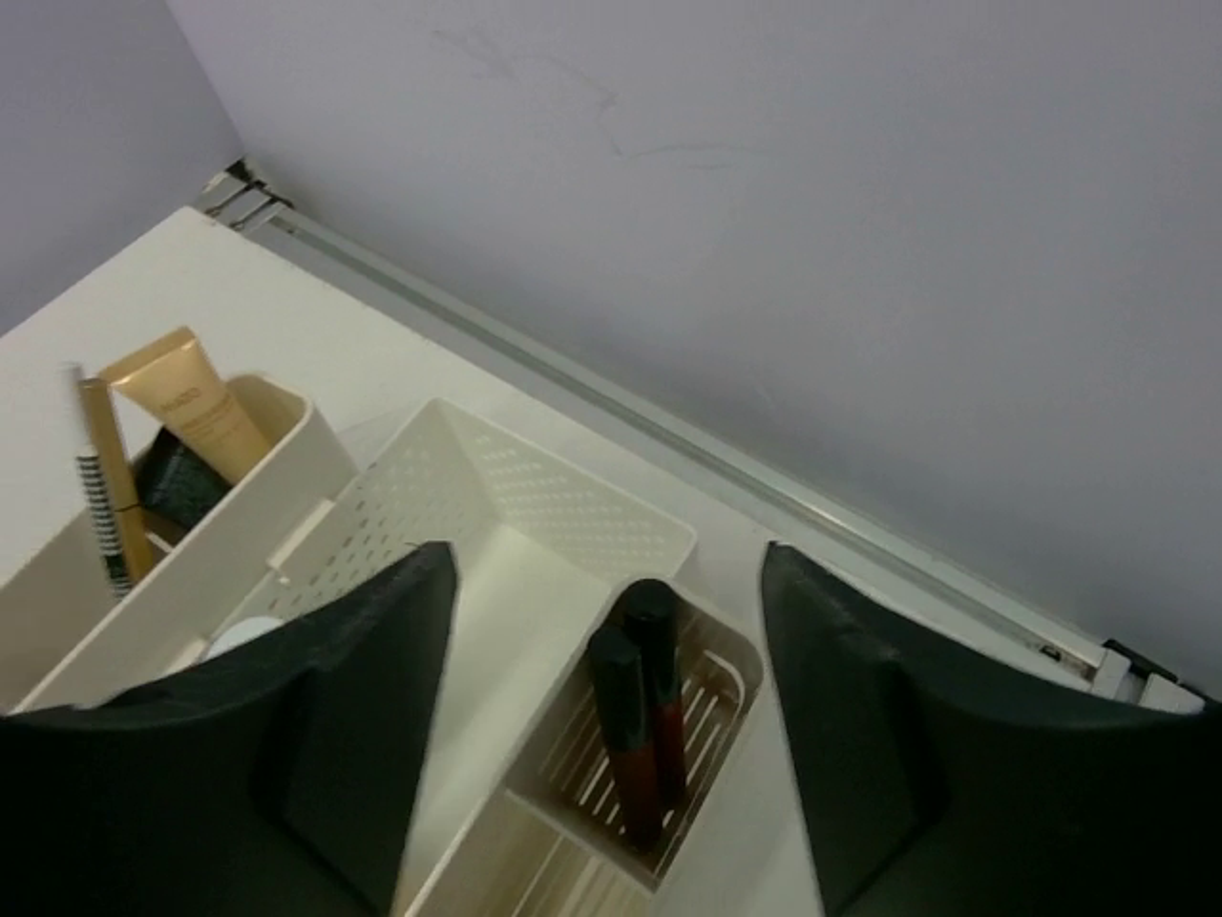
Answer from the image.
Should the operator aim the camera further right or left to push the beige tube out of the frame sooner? right
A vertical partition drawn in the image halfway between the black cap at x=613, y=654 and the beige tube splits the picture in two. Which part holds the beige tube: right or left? left
